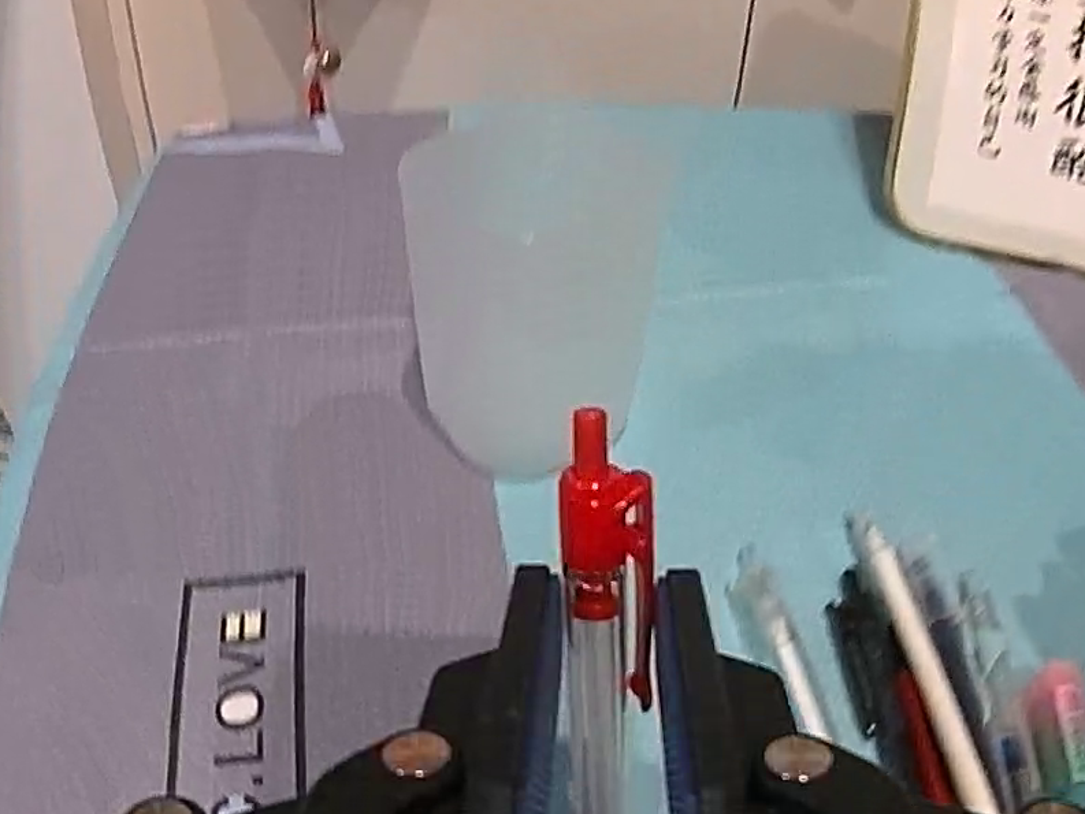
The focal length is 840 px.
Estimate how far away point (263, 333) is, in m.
0.31
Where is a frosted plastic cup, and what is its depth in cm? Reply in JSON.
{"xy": [526, 298], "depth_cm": 22.3}
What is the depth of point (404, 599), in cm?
23.5
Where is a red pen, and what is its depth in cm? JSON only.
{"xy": [601, 695], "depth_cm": 12.2}
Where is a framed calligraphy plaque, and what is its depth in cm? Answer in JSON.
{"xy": [1066, 38], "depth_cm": 35.9}
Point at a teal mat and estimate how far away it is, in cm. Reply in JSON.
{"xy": [888, 381], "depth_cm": 32.3}
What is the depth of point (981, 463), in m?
0.29
